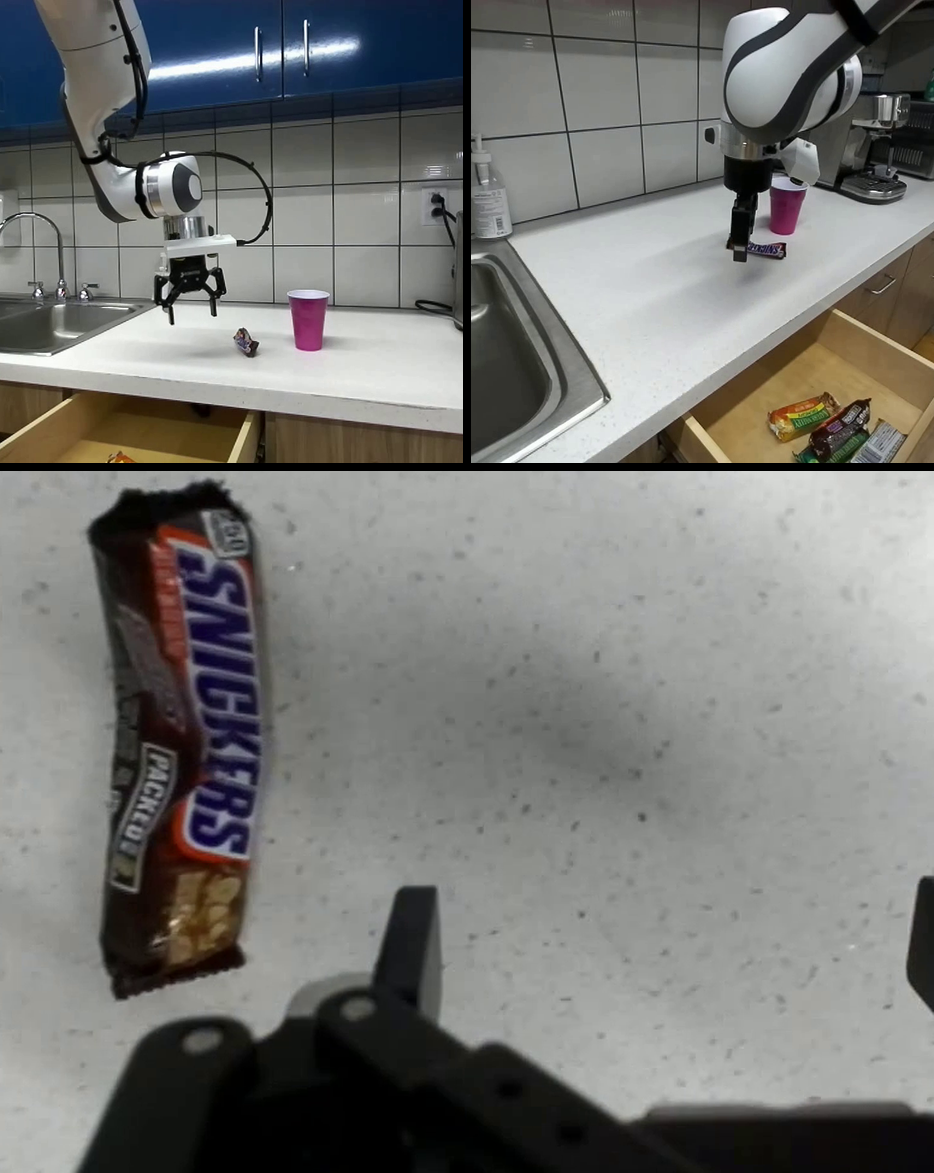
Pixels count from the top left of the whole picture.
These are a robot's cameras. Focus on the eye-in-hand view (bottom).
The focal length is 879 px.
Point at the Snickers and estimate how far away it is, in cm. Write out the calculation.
Location: (184, 743)
Edges: (175, 489), (190, 978)
Size in the image = √((190 − 175)² + (978 − 489)²) = 489 px
True size ≈ 12.0 cm
Distance = focal length × true size / size in the image = 879 × 12.0 / 489 = 21.6 cm
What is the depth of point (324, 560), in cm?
21.2
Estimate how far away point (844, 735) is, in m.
0.22
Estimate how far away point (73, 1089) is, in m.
0.27
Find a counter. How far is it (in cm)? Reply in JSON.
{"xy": [575, 695], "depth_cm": 21.9}
